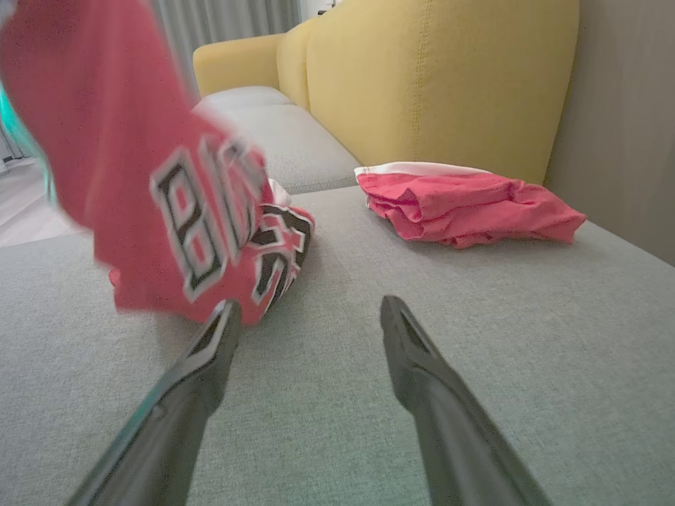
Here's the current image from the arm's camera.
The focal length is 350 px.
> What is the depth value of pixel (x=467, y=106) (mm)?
Approximately 625 millimetres.
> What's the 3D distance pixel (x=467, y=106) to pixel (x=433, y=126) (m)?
Approximately 0.062 metres.
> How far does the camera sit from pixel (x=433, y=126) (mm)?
Approximately 637 millimetres.
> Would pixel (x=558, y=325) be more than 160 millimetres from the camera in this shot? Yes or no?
Yes.
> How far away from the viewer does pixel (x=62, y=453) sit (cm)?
Approximately 16.5 centimetres.
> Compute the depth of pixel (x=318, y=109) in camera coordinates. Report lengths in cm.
Approximately 135.2 centimetres.
